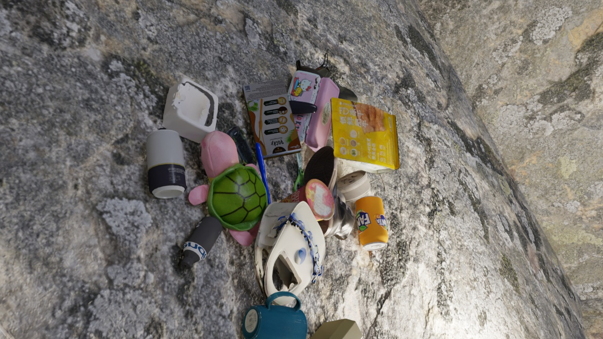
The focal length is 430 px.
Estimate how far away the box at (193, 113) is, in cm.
87.8
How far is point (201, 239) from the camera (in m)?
0.765
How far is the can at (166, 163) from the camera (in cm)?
78.5
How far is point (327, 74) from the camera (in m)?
1.236
